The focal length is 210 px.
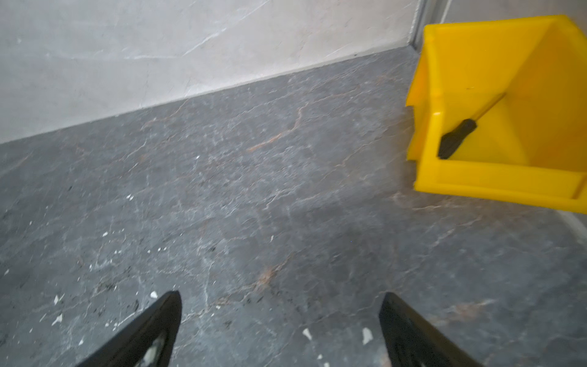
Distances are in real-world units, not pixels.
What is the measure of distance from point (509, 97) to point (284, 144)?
0.900 feet

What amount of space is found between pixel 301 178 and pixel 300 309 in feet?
0.434

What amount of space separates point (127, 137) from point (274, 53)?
308mm

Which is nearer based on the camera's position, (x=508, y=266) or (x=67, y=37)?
(x=508, y=266)

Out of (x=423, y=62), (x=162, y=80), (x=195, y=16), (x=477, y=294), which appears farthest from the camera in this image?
(x=162, y=80)

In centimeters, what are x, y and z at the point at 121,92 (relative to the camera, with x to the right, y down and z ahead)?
(-33.1, -17.7, 42.6)

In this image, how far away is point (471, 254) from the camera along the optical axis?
177 millimetres

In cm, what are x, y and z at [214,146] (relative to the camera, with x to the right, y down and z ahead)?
(-10.3, -5.4, 31.6)

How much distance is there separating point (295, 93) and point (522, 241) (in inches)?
12.35

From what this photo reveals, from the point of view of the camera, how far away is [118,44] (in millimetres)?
362

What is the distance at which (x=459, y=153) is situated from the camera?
0.226 m

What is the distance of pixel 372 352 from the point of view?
0.157 metres

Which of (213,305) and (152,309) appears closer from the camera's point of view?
(152,309)

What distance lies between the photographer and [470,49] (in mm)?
231

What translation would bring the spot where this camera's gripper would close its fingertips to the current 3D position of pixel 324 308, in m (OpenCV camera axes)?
(0.038, 0.051, 0.083)

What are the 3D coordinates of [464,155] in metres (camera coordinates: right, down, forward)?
(0.200, -0.028, 0.223)

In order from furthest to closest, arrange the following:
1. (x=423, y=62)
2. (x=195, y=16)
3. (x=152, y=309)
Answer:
1. (x=195, y=16)
2. (x=423, y=62)
3. (x=152, y=309)

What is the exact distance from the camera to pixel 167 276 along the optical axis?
0.724 ft

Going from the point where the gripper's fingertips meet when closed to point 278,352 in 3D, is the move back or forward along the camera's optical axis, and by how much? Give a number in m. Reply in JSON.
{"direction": "forward", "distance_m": 0.074}

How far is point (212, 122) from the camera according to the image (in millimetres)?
349

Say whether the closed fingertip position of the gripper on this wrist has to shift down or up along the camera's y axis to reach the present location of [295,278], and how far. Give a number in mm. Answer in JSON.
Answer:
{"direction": "down", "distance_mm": 34}

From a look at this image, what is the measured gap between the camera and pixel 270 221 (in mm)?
231

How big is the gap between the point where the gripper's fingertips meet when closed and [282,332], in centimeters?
10.5

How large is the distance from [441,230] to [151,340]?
0.230m

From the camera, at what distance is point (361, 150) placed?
258mm

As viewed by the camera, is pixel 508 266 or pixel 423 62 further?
pixel 423 62

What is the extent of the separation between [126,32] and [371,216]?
471mm
